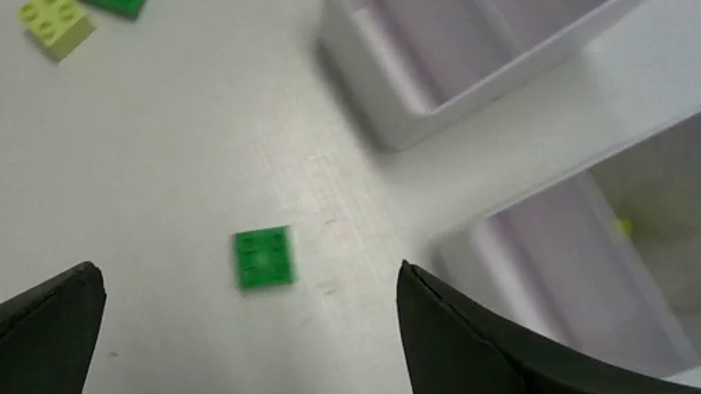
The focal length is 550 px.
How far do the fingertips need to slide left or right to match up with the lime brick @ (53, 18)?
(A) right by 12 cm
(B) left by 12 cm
B
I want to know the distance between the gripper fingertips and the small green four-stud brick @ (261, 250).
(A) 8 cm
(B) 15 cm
B
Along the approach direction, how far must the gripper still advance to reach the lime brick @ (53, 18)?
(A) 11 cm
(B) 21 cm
B
